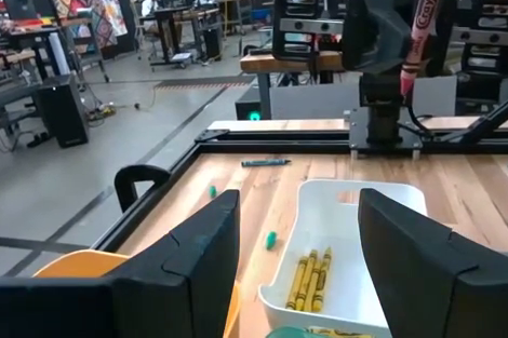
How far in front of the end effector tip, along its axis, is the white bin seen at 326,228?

Around 0.279 metres.

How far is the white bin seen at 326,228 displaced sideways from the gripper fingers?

Right by 0.059 metres.

